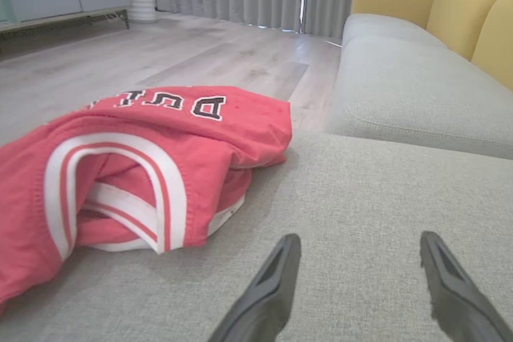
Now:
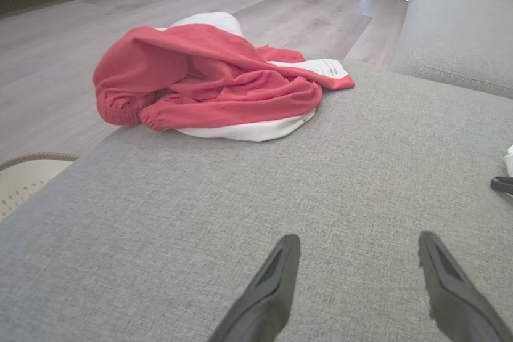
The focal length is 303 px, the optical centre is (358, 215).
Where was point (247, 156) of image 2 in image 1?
[166, 269]
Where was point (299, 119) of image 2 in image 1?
[226, 212]
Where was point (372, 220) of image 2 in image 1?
[312, 331]
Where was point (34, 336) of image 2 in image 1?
out of view
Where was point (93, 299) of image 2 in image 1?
out of view
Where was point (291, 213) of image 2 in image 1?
hidden
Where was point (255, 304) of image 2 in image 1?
on the gripper
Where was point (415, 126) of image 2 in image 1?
[352, 201]
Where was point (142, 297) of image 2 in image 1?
out of view
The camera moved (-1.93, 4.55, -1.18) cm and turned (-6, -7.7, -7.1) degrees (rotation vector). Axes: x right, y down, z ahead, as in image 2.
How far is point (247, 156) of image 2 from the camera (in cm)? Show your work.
Same point in image 1: (166, 269)
Lens distortion: small
Without the rotation = (166, 269) rotated by (6, 7.7, 7.1) degrees = (217, 214)
Disparity in y = 214 - 156 = 58 px
Pixels from centre = 214 - 215 = -1 px
Depth = (focal length * move down - pixels from centre * move ahead) / disparity = (303 * 4.55 - (-1) * (-1.18)) / 58 = (1378.65 - 1.18) / 58 = 1377.47 / 58 = 23.7 cm
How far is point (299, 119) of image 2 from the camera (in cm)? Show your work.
Same point in image 1: (226, 212)
Lens distortion: small
Without the rotation = (226, 212) rotated by (6, 7.7, 7.1) degrees = (274, 168)
Disparity in y = 168 - 119 = 49 px
Pixels from centre = 168 - 215 = -47 px
Depth = (focal length * move down - pixels from centre * move ahead) / disparity = (303 * 4.55 - (-47) * (-1.18)) / 49 = (1378.65 - 55.46) / 49 = 1323.19 / 49 = 27.0 cm
